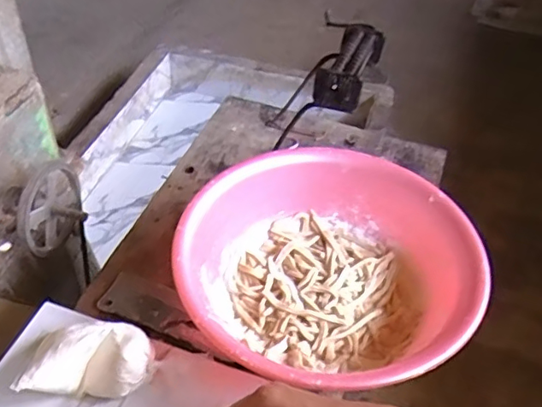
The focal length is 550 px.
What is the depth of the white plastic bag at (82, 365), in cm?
69.8
